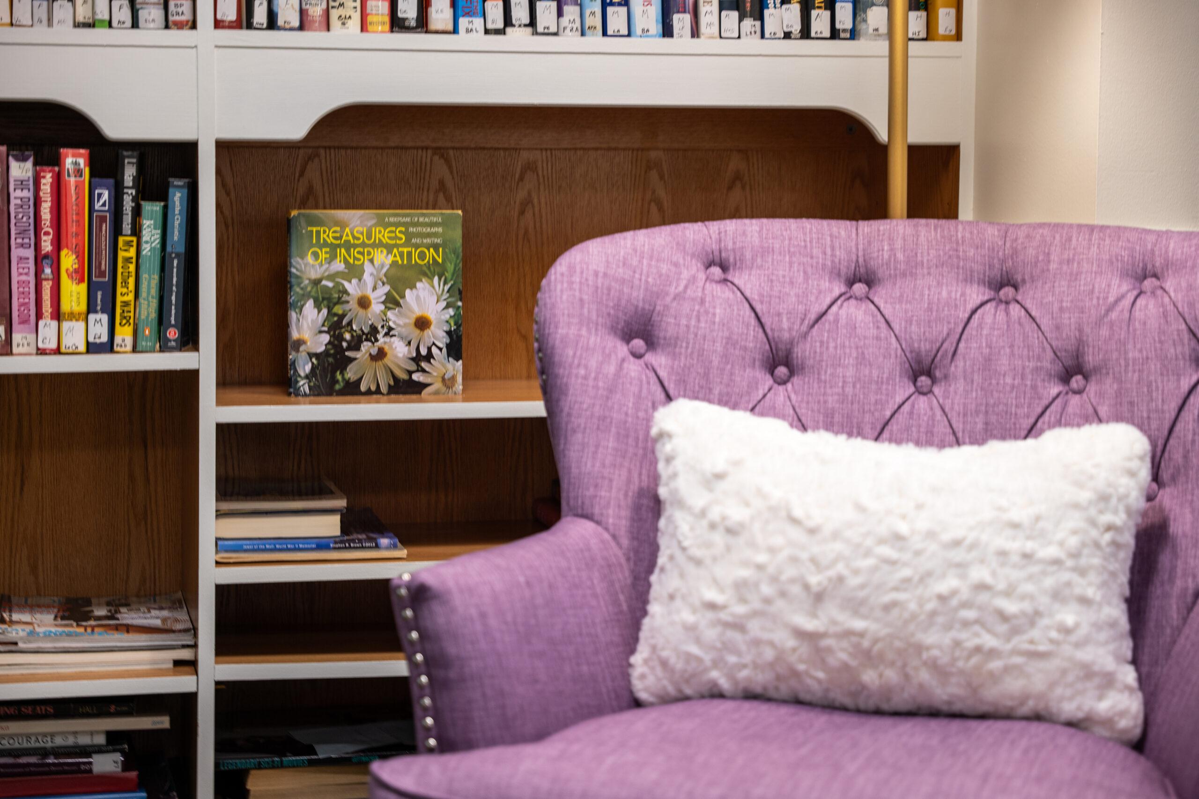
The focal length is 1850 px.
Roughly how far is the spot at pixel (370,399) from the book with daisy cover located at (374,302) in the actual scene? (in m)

0.13 m

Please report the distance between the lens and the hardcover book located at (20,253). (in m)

2.25 m

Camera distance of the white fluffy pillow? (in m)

1.73 m

